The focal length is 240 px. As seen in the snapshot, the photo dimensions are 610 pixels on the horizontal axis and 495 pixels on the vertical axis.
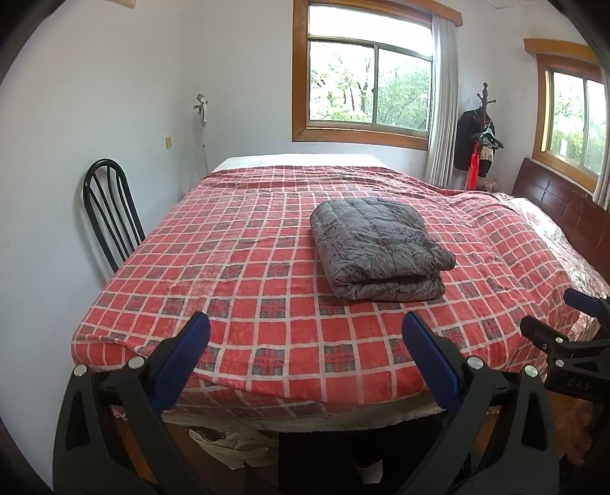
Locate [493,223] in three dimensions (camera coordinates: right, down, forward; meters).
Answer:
(0.646, -0.094, 0.614)

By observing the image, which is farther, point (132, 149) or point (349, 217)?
point (132, 149)

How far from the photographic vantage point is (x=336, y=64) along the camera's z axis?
5.742 feet

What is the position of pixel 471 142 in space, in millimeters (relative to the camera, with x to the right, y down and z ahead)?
(1826, -1188, 1910)

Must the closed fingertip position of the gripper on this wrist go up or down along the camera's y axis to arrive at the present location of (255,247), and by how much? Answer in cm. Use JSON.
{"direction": "up", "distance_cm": 4.1}

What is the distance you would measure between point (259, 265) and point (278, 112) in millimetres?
1945

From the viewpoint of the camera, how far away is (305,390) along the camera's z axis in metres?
0.26

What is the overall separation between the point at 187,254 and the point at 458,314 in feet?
1.91

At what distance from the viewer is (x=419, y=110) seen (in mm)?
2041

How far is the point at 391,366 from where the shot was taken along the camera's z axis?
27.4 centimetres

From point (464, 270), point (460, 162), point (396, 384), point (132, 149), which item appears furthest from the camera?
point (460, 162)

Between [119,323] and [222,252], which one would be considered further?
[222,252]

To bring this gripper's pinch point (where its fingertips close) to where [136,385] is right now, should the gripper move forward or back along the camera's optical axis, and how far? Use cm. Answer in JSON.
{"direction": "back", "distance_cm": 7.6}

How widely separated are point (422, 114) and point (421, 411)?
2.75m

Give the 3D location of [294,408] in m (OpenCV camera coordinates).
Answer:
(-0.015, 0.213, 0.264)

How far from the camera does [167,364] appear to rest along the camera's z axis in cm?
7.1

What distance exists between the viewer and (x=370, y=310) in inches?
14.15

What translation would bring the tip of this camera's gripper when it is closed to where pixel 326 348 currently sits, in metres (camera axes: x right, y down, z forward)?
(0.029, 0.101, 0.173)

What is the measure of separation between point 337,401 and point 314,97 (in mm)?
2390

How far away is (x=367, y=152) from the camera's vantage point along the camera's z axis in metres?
2.16

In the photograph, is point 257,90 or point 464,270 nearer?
point 464,270

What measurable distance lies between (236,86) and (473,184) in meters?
2.64

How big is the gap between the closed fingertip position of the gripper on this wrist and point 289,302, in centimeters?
25.6

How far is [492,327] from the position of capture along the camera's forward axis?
11.91 inches

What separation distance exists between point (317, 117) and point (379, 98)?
701 mm

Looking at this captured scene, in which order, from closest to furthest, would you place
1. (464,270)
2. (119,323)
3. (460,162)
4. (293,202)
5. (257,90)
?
(119,323) < (464,270) < (293,202) < (257,90) < (460,162)

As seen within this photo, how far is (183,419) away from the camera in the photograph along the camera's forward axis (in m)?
0.30
